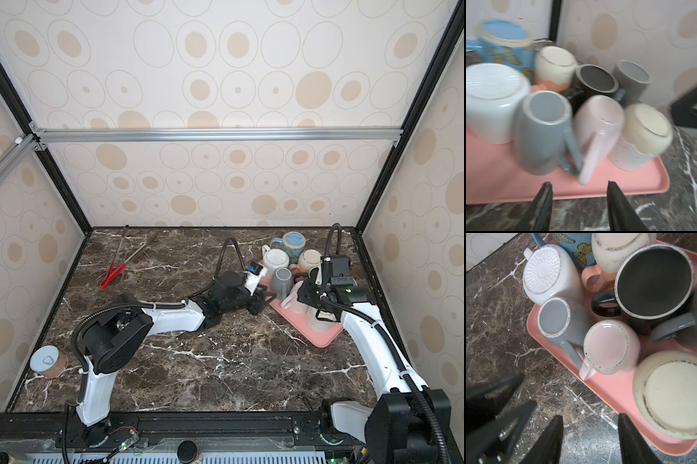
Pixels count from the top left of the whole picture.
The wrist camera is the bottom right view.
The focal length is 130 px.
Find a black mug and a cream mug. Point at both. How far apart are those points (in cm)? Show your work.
Black mug: at (654, 278), depth: about 14.1 cm
Cream mug: at (680, 392), depth: about 12.3 cm
Offset across the image: about 11.2 cm
Depth offset = 14.1 - 12.3 = 1.8 cm
Straight-line distance = sqrt(offset across the image^2 + depth offset^2) = sqrt(11.2^2 + 1.8^2) = 11.3 cm
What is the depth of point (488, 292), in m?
0.389
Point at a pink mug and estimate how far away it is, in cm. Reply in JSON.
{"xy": [605, 344], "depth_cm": 14.6}
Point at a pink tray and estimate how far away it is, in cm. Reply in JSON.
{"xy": [605, 392], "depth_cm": 24.3}
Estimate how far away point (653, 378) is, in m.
0.133
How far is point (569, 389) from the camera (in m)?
0.272
